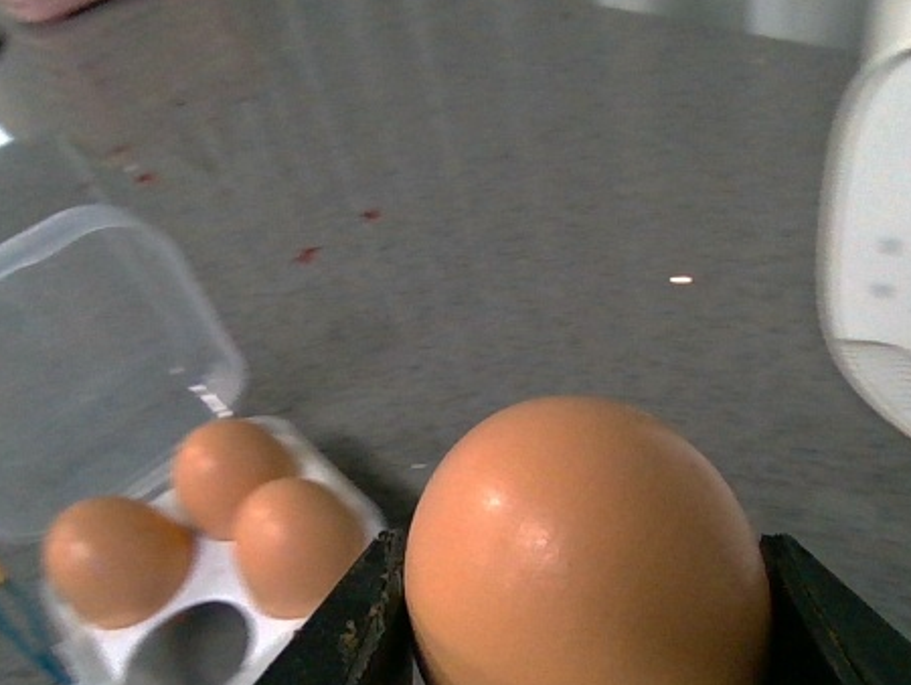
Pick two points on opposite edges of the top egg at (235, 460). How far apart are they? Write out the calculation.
True span ~ 3.8 cm
Endpoints: (184, 510), (266, 431)
Apparent span = sqrt((266 - 184)**2 + (510 - 431)**2) = 114 px
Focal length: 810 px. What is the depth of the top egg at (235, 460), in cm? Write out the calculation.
Distance from the camera = focal length * true span / apparent span = 810 * 3.8 / 114 = 27.0 cm
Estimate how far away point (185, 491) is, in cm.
27.4
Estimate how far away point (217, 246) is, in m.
0.51
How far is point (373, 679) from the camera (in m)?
0.08
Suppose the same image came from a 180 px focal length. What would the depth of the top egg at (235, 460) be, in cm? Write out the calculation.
Distance from the camera = focal length * true span / apparent span = 180 * 3.8 / 114 = 6.0 cm
